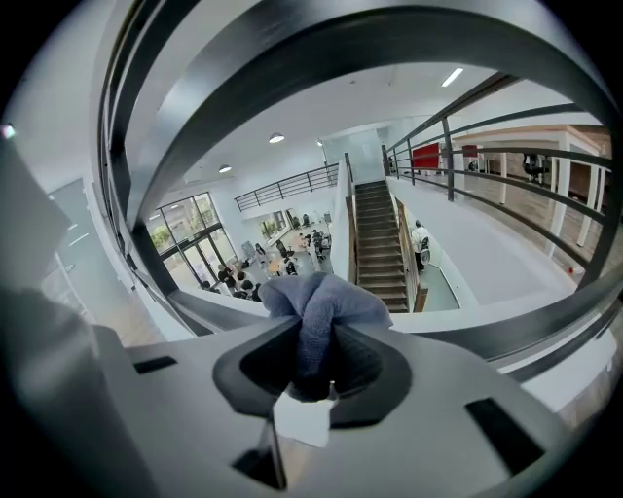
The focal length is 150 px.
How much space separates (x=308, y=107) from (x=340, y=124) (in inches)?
55.17

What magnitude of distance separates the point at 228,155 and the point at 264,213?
11.279 feet

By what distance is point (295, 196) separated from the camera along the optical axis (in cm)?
656.5

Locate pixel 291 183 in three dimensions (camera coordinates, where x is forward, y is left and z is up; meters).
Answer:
(6.268, 0.988, 2.697)

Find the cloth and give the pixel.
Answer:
(322,297)

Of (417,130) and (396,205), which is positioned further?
(396,205)

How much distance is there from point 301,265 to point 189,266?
5.14 metres

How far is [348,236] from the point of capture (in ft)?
12.02

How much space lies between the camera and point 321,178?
598.0 cm

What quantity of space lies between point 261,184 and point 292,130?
3036 mm

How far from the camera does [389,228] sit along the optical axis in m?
4.06

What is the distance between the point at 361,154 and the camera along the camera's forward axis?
6.12 m

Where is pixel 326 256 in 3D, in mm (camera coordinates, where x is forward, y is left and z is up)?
(6276, -563, -561)

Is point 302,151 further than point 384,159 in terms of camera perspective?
Yes

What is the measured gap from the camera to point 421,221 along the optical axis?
198.8cm

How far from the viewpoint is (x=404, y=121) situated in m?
4.10

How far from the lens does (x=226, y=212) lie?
7237 millimetres

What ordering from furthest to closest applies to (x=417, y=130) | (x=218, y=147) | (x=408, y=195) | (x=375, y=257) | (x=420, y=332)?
(x=218, y=147), (x=375, y=257), (x=408, y=195), (x=417, y=130), (x=420, y=332)
